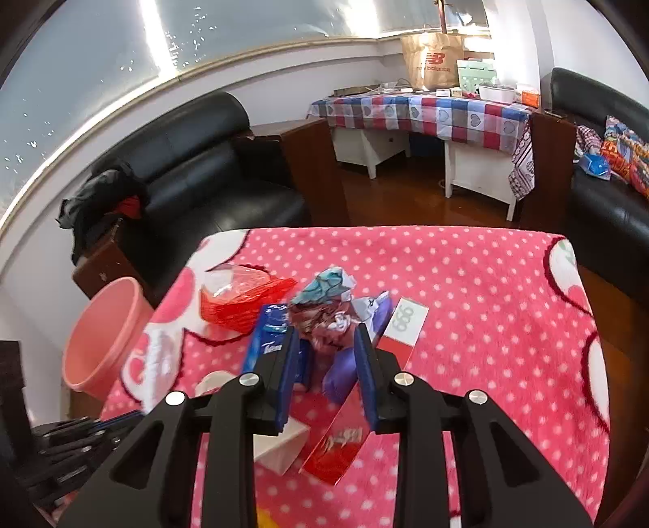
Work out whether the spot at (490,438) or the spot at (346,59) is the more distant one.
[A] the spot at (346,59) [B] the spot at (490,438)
A
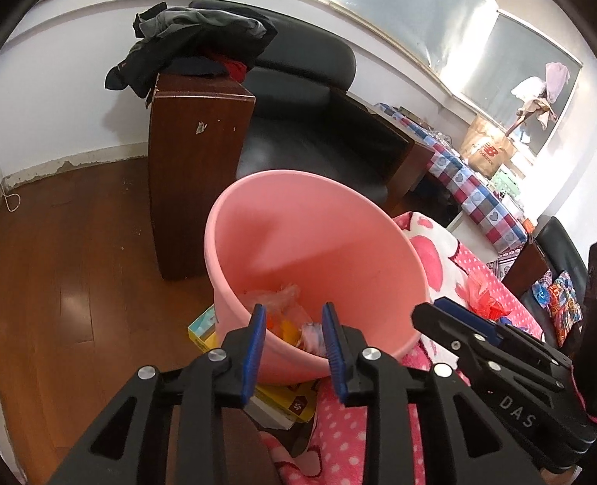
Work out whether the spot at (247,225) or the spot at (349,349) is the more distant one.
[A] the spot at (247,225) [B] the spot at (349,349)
A
